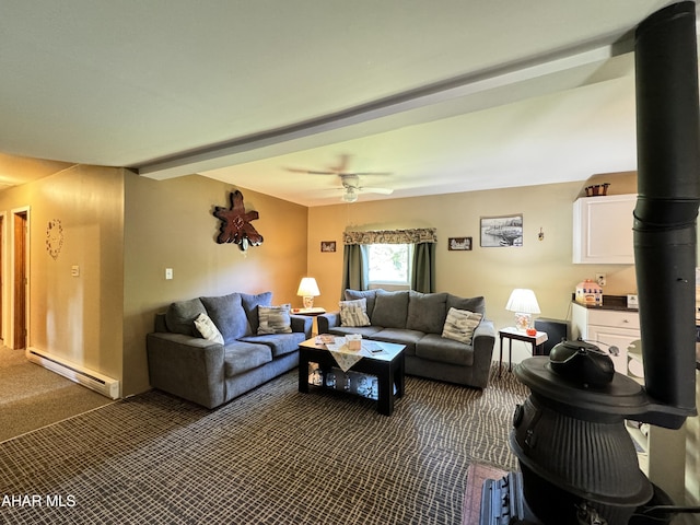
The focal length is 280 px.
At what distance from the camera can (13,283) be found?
4180 millimetres

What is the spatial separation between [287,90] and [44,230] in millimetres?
4250

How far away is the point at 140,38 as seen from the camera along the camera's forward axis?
1193mm

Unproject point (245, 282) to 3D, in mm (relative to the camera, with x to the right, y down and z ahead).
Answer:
(-1570, 304, 4266)

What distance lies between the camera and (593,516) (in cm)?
93

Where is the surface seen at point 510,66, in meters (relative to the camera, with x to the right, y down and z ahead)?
(0.80, -0.97, 1.41)

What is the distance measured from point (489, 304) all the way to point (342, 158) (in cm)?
297

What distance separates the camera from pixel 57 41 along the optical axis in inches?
47.0

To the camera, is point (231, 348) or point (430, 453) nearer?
point (430, 453)

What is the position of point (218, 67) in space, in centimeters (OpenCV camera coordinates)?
(-65, -96, 139)

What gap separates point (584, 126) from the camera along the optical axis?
2219 mm

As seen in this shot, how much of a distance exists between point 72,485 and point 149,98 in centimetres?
239

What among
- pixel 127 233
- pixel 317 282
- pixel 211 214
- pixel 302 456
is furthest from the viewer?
pixel 317 282

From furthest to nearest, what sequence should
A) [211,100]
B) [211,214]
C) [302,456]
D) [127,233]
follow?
[211,214], [127,233], [302,456], [211,100]

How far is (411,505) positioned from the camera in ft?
5.33

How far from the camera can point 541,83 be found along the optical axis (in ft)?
4.69

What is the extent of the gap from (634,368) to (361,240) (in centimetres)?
368

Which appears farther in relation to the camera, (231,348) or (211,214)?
(211,214)

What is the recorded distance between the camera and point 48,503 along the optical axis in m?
1.63

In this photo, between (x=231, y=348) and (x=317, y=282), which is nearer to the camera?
(x=231, y=348)

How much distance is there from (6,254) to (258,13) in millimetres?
5798

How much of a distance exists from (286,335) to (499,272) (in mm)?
3111

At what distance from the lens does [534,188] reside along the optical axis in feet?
12.7
